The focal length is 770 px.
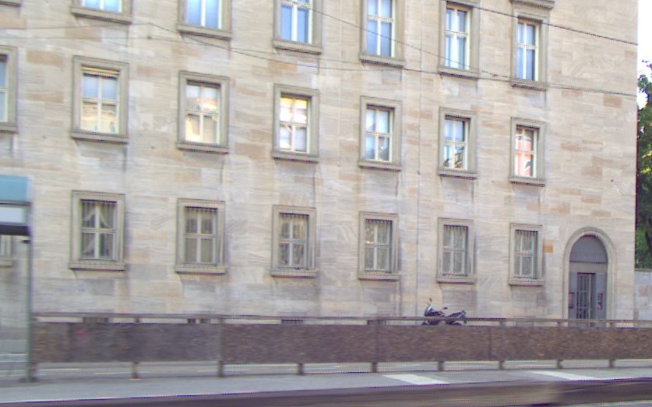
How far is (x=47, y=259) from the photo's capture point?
25342 millimetres

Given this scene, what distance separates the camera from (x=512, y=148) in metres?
32.5

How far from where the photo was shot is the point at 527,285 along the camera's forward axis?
3148 cm

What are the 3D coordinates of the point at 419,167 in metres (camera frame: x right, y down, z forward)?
(3.69, -1.32, 30.22)

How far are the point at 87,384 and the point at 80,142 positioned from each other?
16.1 metres

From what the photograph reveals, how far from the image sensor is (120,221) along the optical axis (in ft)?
86.1

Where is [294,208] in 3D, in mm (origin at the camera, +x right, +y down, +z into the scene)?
(-1132, 222, 28504)

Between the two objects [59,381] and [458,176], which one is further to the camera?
[458,176]

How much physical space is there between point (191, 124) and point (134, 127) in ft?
6.66

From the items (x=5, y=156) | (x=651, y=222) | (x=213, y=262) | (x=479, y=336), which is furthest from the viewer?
(x=651, y=222)

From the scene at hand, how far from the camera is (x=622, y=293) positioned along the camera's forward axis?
33.1 meters

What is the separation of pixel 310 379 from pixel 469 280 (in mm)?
19341

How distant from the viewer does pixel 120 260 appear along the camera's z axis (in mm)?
26044

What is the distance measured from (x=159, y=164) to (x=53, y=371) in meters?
13.3

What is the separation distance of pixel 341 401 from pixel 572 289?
2467 cm

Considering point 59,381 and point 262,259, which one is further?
point 262,259

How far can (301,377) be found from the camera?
12.4 meters

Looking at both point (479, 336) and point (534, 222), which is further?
point (534, 222)

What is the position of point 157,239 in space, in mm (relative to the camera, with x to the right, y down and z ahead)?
(-5673, 1210, 26588)

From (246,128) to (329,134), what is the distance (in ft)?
10.3

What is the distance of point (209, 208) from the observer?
90.4 feet

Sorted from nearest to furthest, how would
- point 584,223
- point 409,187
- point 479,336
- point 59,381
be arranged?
point 59,381 → point 479,336 → point 409,187 → point 584,223

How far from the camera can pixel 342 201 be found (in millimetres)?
28987
